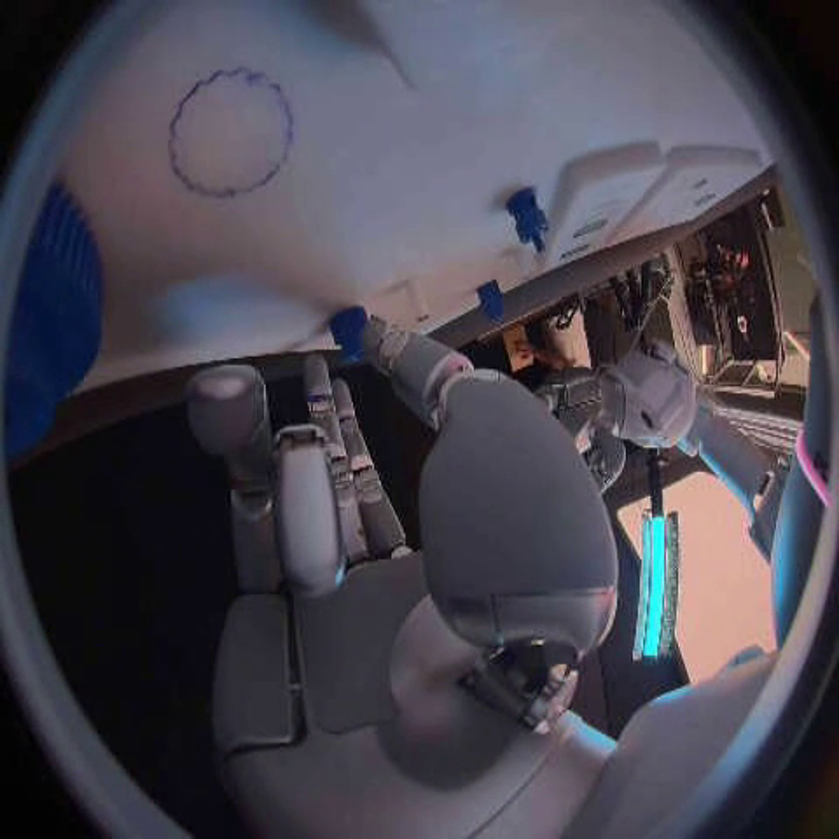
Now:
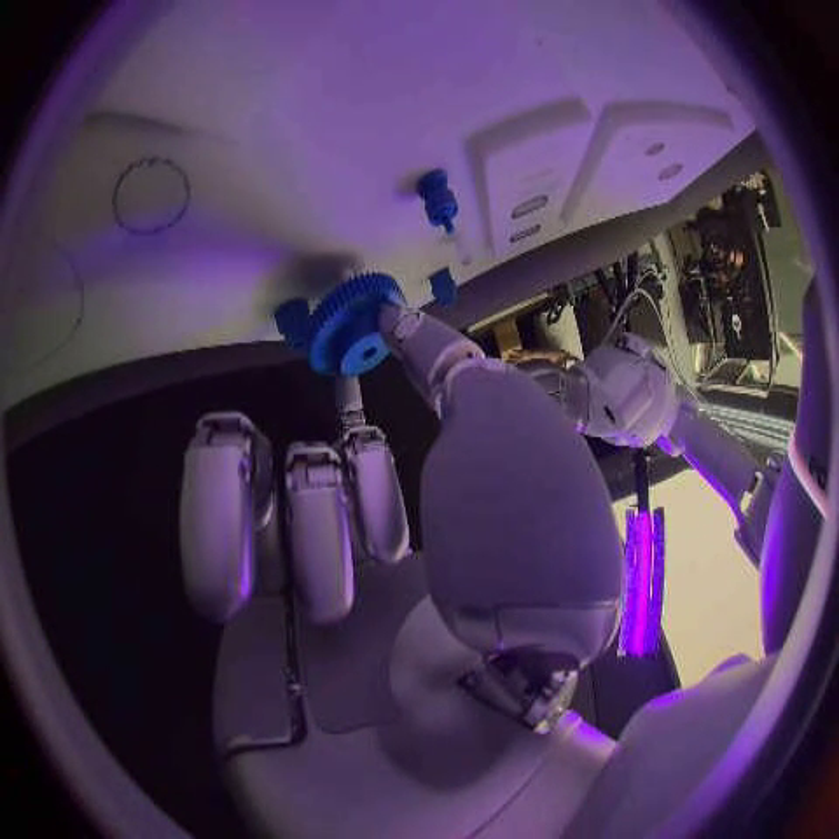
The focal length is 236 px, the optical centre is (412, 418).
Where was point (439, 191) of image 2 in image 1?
[532, 211]
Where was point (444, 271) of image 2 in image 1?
[492, 282]
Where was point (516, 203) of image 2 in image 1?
[582, 225]
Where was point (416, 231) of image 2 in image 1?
[489, 245]
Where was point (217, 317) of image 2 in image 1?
[268, 325]
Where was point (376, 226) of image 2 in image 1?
[457, 237]
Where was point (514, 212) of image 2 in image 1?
[577, 232]
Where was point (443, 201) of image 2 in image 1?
[536, 222]
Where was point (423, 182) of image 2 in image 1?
[515, 200]
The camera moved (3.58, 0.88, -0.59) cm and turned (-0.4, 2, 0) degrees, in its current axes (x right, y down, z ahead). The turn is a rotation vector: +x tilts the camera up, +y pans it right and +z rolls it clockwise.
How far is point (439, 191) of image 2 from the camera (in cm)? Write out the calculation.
Same point in image 1: (532, 211)
Lens distortion: too large to triangulate
Estimated depth ≈ 8.5 cm
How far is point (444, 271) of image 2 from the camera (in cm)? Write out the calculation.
Same point in image 1: (492, 282)
Lens distortion: too large to triangulate
Estimated depth ≈ 18.7 cm
